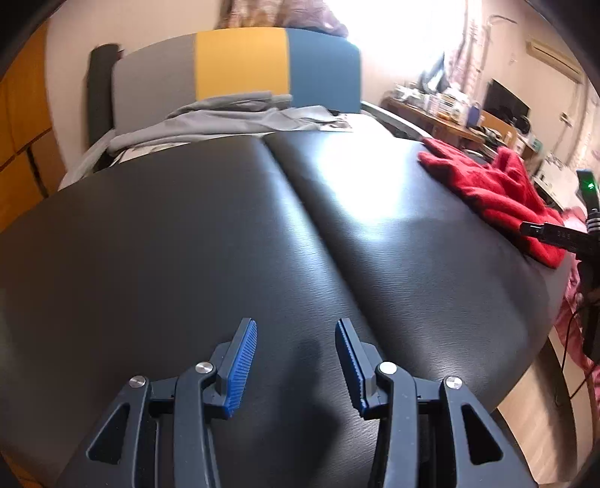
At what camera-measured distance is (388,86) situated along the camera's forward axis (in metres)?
1.093

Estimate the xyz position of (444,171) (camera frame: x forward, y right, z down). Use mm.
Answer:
(352, 286, -173)

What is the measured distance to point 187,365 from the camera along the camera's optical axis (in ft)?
0.443

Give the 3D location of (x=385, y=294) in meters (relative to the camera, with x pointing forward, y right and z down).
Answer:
(0.183, 0.076, 0.029)

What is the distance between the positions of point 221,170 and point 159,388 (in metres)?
0.306

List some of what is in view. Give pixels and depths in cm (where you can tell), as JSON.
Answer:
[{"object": "grey garment", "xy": [233, 120], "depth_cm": 64.4}, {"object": "sweater", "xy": [494, 195]}, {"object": "table", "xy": [224, 244], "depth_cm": 21.1}]

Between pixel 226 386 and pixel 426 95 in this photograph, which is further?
pixel 426 95

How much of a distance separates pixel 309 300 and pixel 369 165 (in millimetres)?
283

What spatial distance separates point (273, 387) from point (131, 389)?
9.1 centimetres

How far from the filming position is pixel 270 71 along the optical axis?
0.700 meters

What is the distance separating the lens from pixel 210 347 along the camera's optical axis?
0.479 feet

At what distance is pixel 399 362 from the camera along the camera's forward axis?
14.4cm

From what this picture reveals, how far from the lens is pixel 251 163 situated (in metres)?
0.328

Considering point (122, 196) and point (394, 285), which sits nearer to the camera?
point (394, 285)

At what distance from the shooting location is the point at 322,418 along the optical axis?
119mm

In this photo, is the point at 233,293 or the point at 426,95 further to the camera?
the point at 426,95

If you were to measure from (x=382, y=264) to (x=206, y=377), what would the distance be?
178 millimetres

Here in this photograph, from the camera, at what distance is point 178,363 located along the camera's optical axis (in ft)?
0.442
